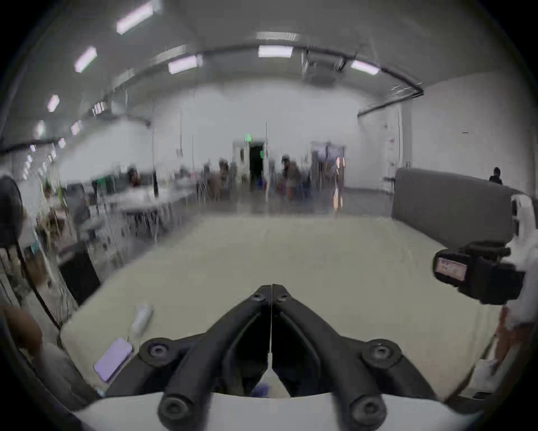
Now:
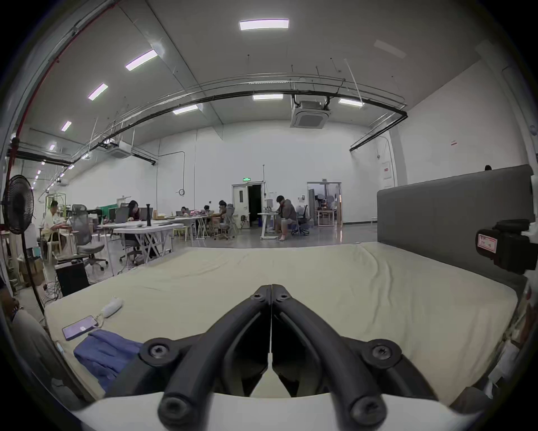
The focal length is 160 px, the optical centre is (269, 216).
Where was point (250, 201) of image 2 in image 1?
[251, 160]
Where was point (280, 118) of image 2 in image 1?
[288, 72]
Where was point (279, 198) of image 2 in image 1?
[284, 159]
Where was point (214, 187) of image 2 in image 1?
[214, 145]
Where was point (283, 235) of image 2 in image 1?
[287, 198]
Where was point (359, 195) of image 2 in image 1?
[363, 162]
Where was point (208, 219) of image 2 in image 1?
[209, 181]
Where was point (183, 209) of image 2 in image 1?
[182, 171]
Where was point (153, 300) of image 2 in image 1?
[185, 295]
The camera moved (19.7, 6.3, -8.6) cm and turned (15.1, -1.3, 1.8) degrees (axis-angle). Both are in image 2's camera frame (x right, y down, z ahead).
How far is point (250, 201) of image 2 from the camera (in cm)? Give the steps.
Same point in image 1: (251, 160)
Lens distortion: small
With the camera's turn undone = (251, 160) rotated by (-15.1, 1.3, -1.8) degrees = (255, 205)
Shift in x = 255 - 250 = 5 px, too small to triangulate
Depth by eye ≈ 735.7 cm
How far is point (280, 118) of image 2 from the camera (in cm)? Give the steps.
Same point in image 1: (288, 72)
Lens distortion: too large to triangulate
Depth by eye ≈ 676.7 cm
